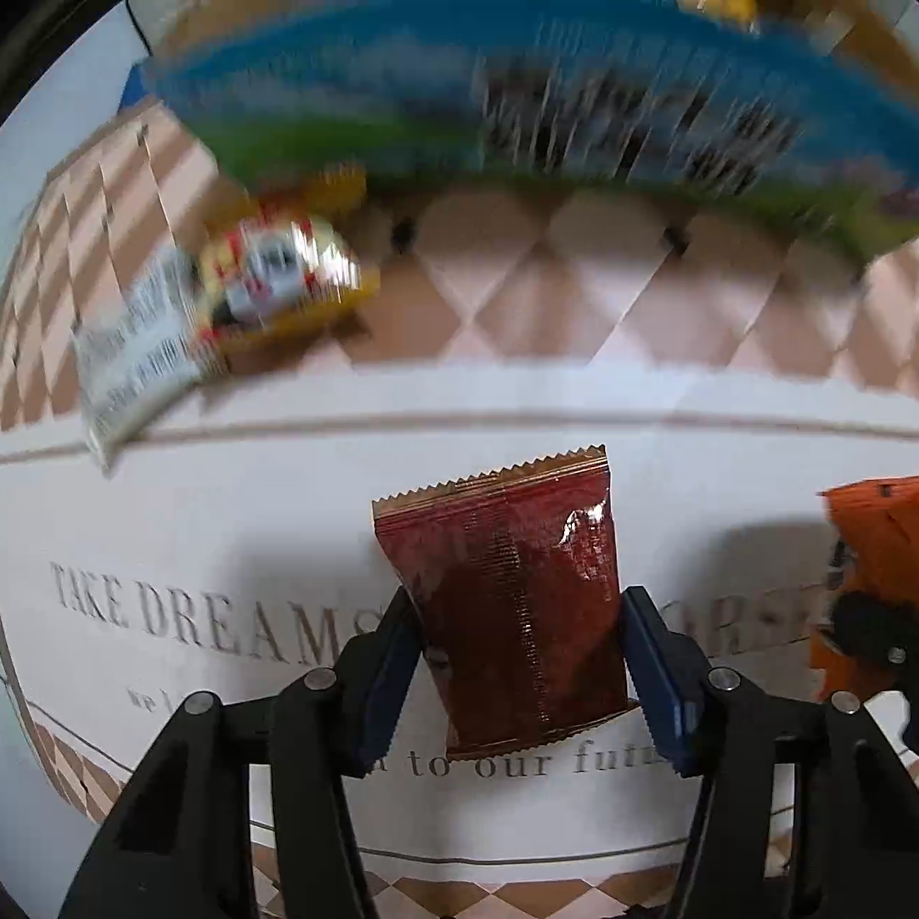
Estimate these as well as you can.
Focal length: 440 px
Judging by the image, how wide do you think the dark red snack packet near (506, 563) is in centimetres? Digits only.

5.0

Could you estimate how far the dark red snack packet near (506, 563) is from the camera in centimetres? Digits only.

10.4

